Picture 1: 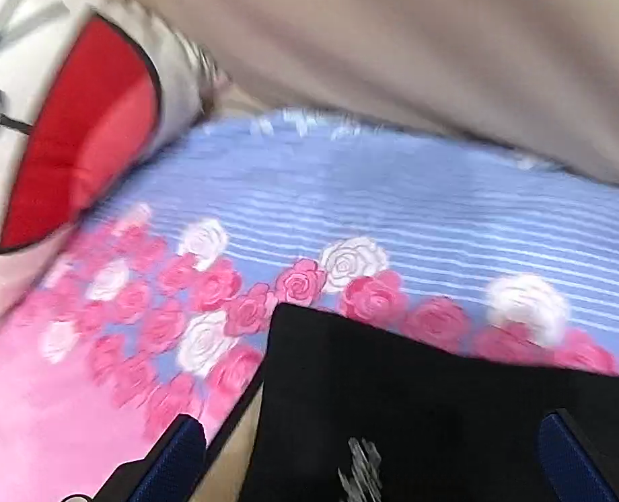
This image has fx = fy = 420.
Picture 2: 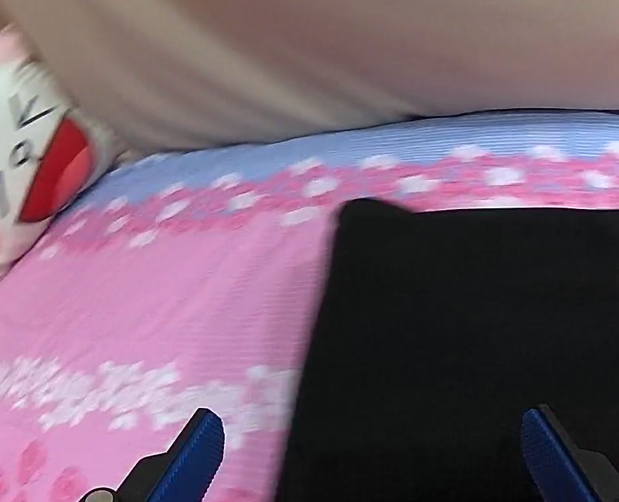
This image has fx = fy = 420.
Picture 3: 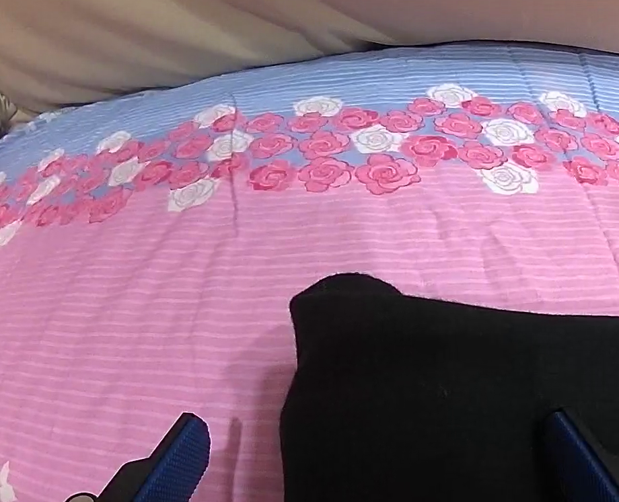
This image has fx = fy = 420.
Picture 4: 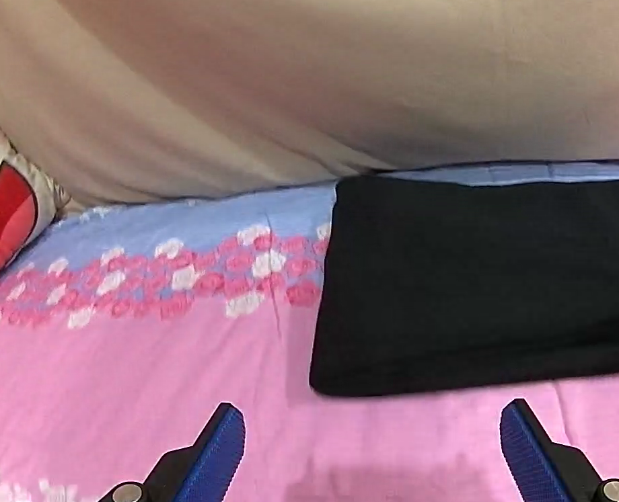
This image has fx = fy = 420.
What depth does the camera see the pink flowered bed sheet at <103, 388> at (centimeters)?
About 30.0 cm.

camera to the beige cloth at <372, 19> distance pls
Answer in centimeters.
About 29.1 cm.

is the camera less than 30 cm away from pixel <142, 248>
No.

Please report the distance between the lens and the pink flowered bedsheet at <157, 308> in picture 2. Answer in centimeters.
About 34.9 cm.

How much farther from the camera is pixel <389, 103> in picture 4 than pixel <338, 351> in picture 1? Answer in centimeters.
20.2 cm.

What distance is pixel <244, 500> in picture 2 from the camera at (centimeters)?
About 19.3 cm.

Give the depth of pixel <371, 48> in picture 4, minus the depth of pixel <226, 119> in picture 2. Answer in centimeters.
-24.6 cm.

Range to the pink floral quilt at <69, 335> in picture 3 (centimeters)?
About 19.2 cm.

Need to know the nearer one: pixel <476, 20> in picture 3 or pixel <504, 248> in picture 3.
Pixel <504, 248> in picture 3.

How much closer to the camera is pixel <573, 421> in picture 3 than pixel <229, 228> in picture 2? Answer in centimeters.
33.8 cm.

